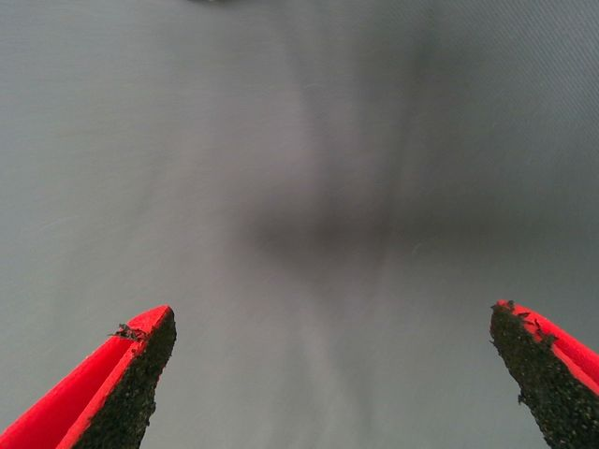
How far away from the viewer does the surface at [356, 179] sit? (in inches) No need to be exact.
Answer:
6
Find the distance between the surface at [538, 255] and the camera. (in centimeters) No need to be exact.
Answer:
18
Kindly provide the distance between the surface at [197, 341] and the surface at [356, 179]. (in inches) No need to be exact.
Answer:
5
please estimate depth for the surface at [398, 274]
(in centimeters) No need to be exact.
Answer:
18
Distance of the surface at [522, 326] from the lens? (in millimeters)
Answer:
85
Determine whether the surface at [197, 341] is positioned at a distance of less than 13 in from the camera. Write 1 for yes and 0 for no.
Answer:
1
